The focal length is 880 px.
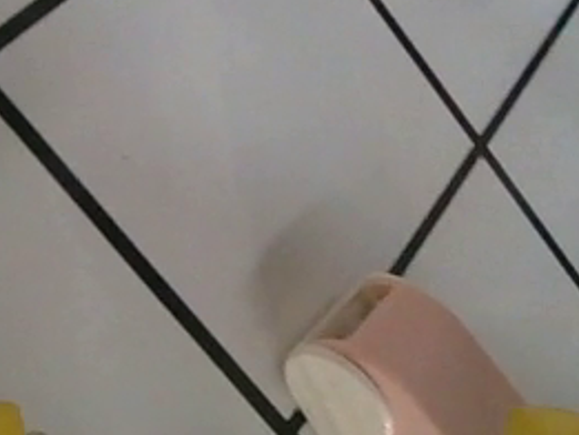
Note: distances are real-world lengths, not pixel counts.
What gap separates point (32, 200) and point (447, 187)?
0.373 ft

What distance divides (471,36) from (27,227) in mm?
144

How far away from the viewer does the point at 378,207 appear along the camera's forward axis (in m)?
0.217

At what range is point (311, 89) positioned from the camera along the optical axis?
8.27 inches

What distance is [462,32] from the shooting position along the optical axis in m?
0.248

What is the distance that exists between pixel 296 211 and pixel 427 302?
0.037 meters

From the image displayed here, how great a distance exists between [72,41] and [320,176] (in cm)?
6.7

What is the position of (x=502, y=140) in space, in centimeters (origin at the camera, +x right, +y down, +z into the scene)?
(6.0, -2.2, 25.0)

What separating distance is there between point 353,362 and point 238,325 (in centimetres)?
2.7

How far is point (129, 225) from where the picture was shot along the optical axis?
0.575 ft

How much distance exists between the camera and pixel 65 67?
0.563ft

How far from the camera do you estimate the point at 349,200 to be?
0.212 m

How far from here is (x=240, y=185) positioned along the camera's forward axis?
0.193 metres

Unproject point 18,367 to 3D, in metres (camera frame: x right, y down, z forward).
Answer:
(-0.048, 0.027, 0.158)

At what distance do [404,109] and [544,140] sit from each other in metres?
0.057

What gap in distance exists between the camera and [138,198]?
17.7 centimetres

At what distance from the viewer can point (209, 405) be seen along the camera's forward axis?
0.591 ft

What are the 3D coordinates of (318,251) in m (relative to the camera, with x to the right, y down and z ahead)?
(0.006, 0.008, 0.204)
